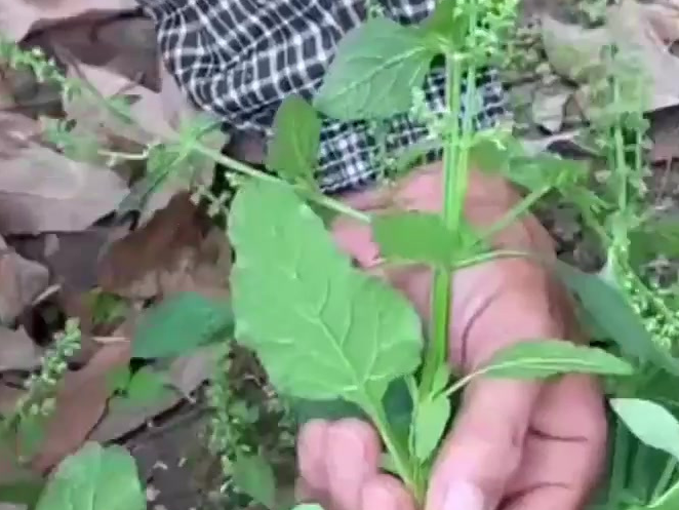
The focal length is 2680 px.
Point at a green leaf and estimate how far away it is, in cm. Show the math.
Pixel: (314, 305)
Edges: (236, 196), (382, 399)
Size in pixels = sqrt((382 - 236)^2 + (399 - 196)^2) = 250 px
True size ≈ 6.3 cm
Distance from the camera = focal length * true size / size in pixels = 2680 * 6.3 / 250 = 67.5 cm
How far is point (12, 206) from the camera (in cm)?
96.0
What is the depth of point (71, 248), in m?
0.96
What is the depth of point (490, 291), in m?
0.77
